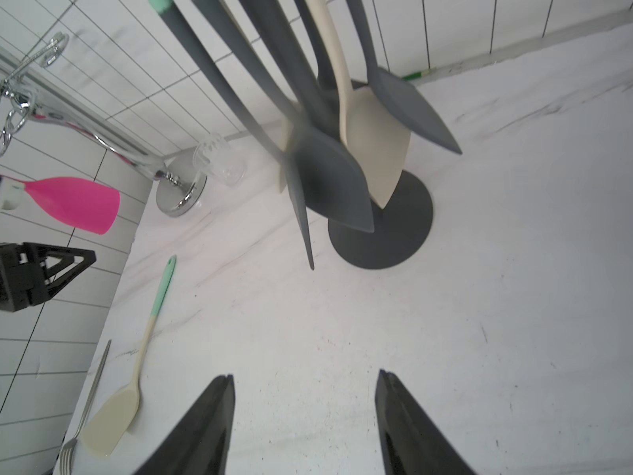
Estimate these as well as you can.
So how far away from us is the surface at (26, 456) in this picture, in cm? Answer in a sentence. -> In camera coordinates, the surface at (26, 456) has a depth of 51.3 centimeters.
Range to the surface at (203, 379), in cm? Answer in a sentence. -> The distance between the lens and the surface at (203, 379) is 40.6 centimeters.
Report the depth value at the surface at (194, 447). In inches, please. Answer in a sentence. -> Measured from the camera, the surface at (194, 447) is 2.5 inches away.
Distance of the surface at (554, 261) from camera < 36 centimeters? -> Yes
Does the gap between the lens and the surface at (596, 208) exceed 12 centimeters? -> Yes
